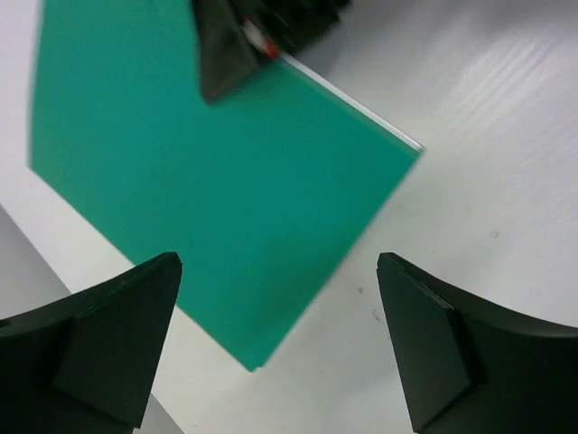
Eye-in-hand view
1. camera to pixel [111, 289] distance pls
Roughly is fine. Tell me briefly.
Pixel [111, 289] sits 10 centimetres from the camera.
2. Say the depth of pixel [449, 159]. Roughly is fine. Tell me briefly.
The distance from the camera to pixel [449, 159] is 21 centimetres.
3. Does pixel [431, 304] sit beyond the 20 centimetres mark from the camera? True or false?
False
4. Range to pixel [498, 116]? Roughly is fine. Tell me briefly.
Seen from the camera, pixel [498, 116] lies at a depth of 19 centimetres.
